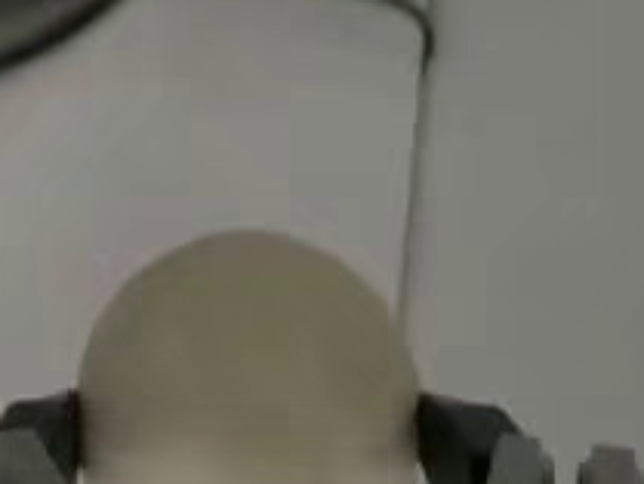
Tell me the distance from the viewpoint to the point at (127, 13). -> 20.5 inches.
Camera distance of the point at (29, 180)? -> 19.4 inches.
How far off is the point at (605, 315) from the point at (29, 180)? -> 14.0 inches.
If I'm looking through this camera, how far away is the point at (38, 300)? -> 19.4 inches.
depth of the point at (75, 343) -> 19.6 inches.
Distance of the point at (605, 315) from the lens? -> 25.1 inches.
